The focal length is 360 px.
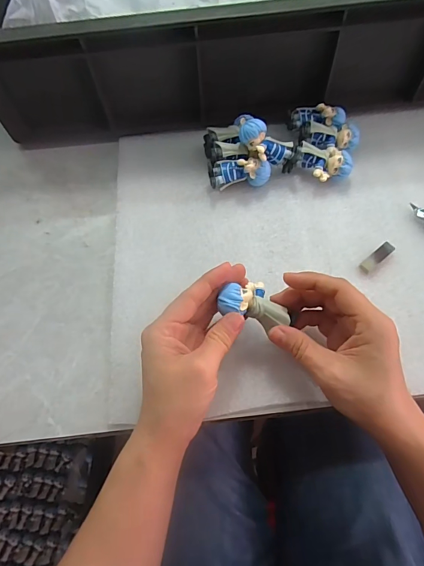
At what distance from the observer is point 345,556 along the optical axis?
382mm

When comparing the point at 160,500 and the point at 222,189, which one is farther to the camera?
the point at 222,189

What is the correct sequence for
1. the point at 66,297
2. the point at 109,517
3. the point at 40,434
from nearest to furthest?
the point at 109,517 < the point at 40,434 < the point at 66,297

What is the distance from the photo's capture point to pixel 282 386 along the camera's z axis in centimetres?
28.8

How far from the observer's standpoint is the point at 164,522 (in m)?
0.26

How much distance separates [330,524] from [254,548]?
8.9cm

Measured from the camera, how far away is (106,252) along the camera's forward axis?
356 mm

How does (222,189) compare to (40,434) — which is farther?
(222,189)

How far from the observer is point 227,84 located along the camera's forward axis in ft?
1.30

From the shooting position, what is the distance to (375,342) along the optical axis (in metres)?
0.24

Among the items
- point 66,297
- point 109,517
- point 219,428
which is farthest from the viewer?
point 219,428

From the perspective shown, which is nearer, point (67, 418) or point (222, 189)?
point (67, 418)

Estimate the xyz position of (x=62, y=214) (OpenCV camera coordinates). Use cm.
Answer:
(-15.9, -7.3, 38.2)

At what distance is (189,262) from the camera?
0.34 metres

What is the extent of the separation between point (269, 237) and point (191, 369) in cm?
17.0

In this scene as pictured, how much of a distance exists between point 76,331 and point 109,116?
23.7 cm

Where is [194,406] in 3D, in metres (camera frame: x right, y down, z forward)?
(-0.012, 0.082, 0.237)

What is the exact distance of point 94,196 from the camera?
1.280ft

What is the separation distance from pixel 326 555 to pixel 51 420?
0.33 meters

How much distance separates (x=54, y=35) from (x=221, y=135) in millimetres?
173

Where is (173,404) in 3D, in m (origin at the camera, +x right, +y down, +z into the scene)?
(-0.025, 0.079, 0.234)

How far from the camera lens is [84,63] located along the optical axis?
34.1cm

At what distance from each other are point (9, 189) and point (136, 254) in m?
0.18
